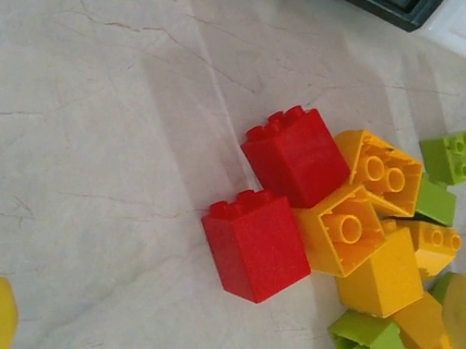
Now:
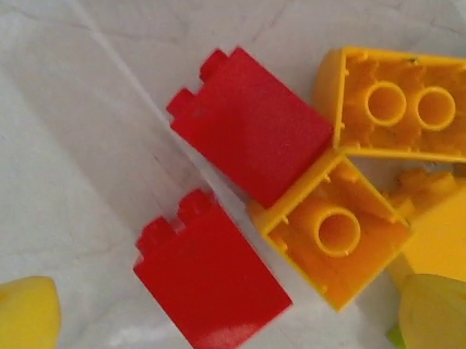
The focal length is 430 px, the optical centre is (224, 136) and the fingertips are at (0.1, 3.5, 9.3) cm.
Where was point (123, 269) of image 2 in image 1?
[181, 233]
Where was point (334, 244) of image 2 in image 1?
[347, 236]
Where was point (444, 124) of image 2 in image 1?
[398, 190]
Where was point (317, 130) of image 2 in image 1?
[343, 170]
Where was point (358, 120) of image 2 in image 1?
[361, 172]
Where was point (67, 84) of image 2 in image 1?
[182, 92]
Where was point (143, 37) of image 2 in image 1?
[236, 82]
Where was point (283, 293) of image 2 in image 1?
[307, 264]
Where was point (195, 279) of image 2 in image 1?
[263, 239]
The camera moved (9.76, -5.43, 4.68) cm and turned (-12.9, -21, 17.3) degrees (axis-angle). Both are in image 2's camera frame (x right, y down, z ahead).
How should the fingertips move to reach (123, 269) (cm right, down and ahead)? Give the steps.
Match in image 1: (181, 233)
Lens distortion: small
Corrected for the turn = (181, 233) rotated by (12.9, 21, -17.3) degrees = (356, 121)
Shift in x = 356 - 123 = 233 px
Pixels from centre = 356 - 224 = 132 px
Depth = (focal length · move right - pixels from centre · move ahead) / shift = (430 · 9.76 - 132 · 4.68) / 233 = (4196.8 - 617.76) / 233 = 3579.04 / 233 = 15.4 cm
Right of the camera = (x - centre x) · depth / focal length = (123 - 224) · 15.4 / 430 = -3.6 cm
Down from the camera = (y - centre y) · depth / focal length = (269 - 136) · 15.4 / 430 = 4.8 cm
Offset = (right, down, depth) - fingertips = (-3.6, 4.8, 15.4) - (0.1, 3.5, 9.3) = (-3.7, 1.3, 6.1) cm
Would the fingertips close on that exact spot? no
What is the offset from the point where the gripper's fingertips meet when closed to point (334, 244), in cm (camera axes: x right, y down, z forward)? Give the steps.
Match in image 1: (347, 236)
Lens distortion: small
Corrected for the turn = (347, 236) rotated by (12.9, 21, -17.3) degrees = (557, 73)
Shift in x = 557 - 334 = 223 px
Pixels from centre = 557 - 224 = 333 px
Depth = (focal length · move right - pixels from centre · move ahead) / shift = (430 · 9.76 - 333 · 4.68) / 223 = (4196.8 - 1558.44) / 223 = 2638.36 / 223 = 11.8 cm
Right of the camera = (x - centre x) · depth / focal length = (334 - 224) · 11.8 / 430 = 3.0 cm
Down from the camera = (y - centre y) · depth / focal length = (244 - 136) · 11.8 / 430 = 3.0 cm
Offset = (right, down, depth) - fingertips = (3.0, 3.0, 11.8) - (0.1, 3.5, 9.3) = (2.9, -0.5, 2.5) cm
Would the fingertips close on that exact spot? no
